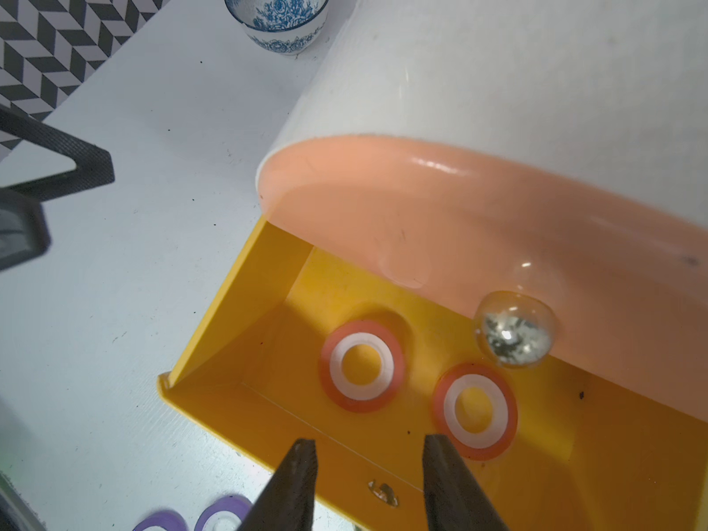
Between the spot at [179, 303] and the spot at [90, 41], how far is it (centimetres)?
36.8 cm
Find the depth of the spot at [179, 303]. Answer in centimetres.
30.3 cm
Is the spot at [467, 483] at less than 14 cm from the camera?
yes
